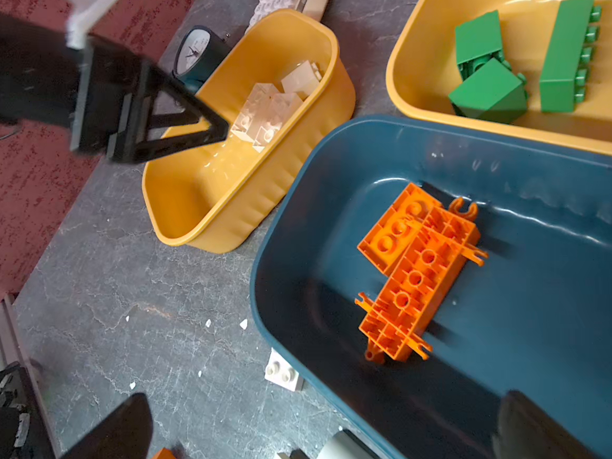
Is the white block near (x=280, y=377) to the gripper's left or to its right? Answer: left
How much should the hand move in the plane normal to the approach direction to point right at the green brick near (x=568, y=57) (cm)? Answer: right: 15.7 cm, up: 7.2 cm
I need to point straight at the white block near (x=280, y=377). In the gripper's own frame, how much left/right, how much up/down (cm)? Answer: left: 3.1 cm, down: 13.9 cm
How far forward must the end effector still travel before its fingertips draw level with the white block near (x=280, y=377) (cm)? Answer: 13.1 cm
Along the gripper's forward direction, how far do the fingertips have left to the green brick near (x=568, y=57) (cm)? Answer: 18.2 cm
